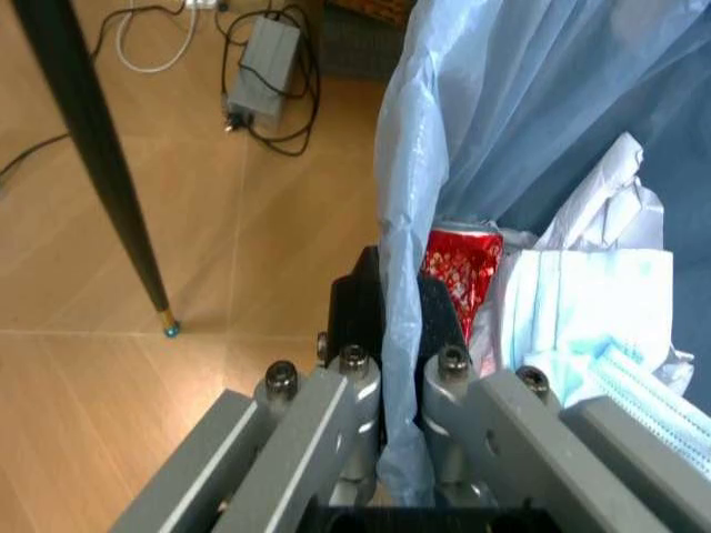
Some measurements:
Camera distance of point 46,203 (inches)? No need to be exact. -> It's roughly 33 inches from the lens.
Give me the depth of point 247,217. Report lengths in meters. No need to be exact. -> 0.90 meters from the camera.
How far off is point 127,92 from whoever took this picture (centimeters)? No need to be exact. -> That's 96 centimeters.
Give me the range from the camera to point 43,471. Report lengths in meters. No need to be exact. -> Somewhere near 0.68 meters.
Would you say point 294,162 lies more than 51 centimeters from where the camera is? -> Yes
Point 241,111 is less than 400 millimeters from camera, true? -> No
